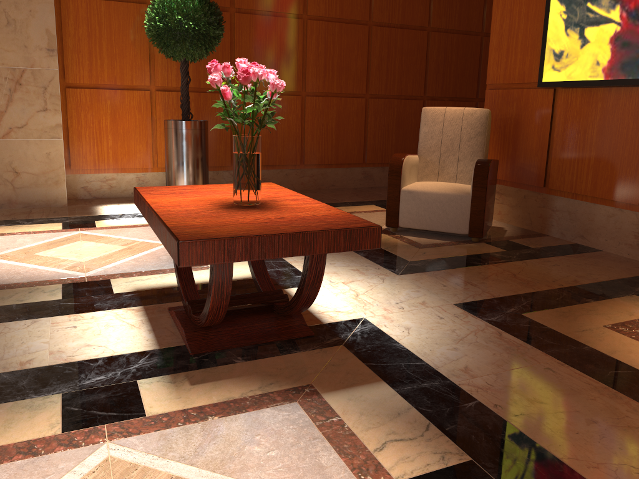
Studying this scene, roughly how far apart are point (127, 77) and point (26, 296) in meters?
3.14

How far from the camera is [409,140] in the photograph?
674 centimetres

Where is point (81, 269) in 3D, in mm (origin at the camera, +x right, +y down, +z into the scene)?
(-1358, 295, 3154)

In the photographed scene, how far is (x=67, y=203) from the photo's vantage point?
5.14m

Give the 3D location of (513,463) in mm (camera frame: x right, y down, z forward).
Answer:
(535, 678, 1526)

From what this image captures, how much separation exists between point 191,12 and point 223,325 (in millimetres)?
3229

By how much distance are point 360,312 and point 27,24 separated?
3.88 metres

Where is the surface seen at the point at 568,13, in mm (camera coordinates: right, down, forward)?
(1770, -1449, 3925)

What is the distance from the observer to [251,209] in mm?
2217

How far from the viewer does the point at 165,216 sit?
2041mm

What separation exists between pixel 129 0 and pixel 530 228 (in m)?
4.15

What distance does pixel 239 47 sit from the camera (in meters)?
5.67

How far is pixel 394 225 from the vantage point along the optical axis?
425 cm

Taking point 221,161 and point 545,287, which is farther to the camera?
point 221,161

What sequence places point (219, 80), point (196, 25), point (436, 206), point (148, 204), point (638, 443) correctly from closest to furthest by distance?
point (638, 443), point (219, 80), point (148, 204), point (436, 206), point (196, 25)

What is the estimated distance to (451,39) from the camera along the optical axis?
671cm

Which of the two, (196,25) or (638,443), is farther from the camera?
(196,25)

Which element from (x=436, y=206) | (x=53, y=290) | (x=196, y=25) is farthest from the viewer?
(x=196, y=25)

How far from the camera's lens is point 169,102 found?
5.49 m

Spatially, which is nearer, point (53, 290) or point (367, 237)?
point (367, 237)

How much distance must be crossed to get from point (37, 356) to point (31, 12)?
142 inches

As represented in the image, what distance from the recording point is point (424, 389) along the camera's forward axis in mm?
1910

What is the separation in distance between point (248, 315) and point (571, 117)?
2.93 m
